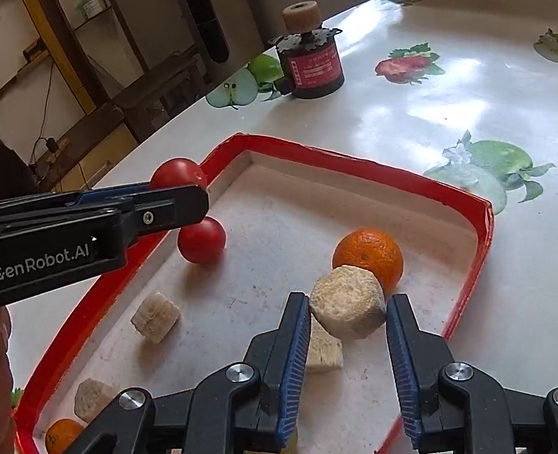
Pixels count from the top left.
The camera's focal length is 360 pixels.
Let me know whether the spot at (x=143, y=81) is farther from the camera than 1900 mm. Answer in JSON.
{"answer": false}
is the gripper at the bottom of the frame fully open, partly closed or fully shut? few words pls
Partly closed
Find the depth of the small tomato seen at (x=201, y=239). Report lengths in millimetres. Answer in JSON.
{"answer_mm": 230}
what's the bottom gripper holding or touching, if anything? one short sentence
It has a pale beige chunk between its fingertips.
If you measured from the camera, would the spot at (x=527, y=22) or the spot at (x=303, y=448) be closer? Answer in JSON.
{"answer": "spot at (x=303, y=448)"}
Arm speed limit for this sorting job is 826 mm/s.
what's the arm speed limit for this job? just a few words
826 mm/s
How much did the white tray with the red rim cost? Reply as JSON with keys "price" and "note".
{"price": null, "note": "can't tell the price from a photo"}
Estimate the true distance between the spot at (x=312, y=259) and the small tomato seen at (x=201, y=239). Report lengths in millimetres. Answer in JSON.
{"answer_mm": 72}
